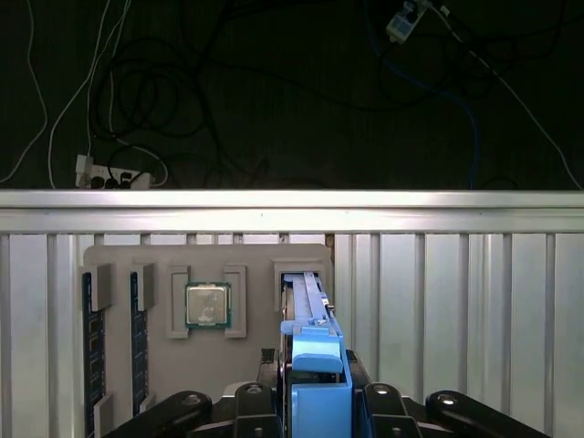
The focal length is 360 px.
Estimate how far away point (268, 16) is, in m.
1.126
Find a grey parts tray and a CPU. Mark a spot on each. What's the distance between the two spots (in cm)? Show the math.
Grey parts tray: at (211, 374), depth: about 30.7 cm
CPU: at (207, 304), depth: about 29.3 cm
Difference across the image: about 6.4 cm
Depth difference = 30.7 - 29.3 = 1.4 cm
Distance = sqrt(difference across the image^2 + depth difference^2) = sqrt(6.4^2 + 1.4^2) = 6.6 cm
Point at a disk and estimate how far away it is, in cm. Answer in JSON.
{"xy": [307, 296], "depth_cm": 20.3}
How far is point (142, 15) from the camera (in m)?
1.126
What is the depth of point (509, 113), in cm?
116.9
